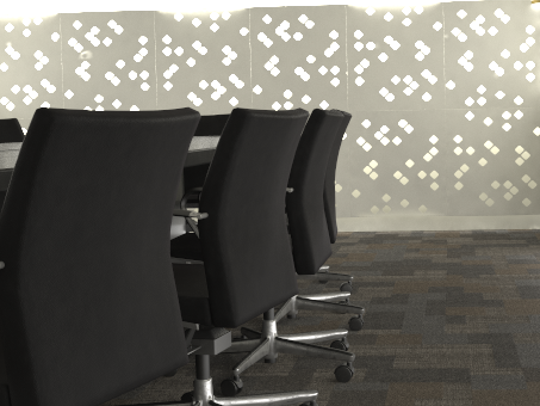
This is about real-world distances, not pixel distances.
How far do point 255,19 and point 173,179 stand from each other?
4820 millimetres

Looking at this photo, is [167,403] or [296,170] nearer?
[167,403]

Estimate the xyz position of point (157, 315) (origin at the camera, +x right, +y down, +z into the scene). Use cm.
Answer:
(-18, 19, 179)

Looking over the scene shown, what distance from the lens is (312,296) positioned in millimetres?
3820

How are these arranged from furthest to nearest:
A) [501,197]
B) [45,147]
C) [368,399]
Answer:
[501,197] → [368,399] → [45,147]

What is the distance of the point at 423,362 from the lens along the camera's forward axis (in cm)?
312

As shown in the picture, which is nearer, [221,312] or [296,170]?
[221,312]

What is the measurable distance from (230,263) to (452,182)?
14.4ft

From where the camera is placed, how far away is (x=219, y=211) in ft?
7.10

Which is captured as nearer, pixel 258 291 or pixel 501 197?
pixel 258 291

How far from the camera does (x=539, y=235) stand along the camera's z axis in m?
6.12

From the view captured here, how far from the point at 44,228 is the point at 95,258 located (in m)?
0.12

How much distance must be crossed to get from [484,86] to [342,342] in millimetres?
3453

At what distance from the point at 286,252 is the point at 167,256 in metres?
0.68

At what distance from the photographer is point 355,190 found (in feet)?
21.8

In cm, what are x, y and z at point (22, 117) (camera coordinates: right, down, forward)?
(-154, -54, 679)

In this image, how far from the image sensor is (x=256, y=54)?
6534 millimetres

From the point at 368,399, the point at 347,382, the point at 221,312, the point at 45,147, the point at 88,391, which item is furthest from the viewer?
the point at 347,382

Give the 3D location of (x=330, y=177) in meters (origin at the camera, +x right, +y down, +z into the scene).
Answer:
(0.21, -0.09, 3.61)

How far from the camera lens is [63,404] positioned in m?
1.55

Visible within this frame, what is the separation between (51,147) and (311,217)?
149 cm

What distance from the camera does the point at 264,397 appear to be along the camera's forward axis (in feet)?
8.17

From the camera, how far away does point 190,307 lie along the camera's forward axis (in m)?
2.20
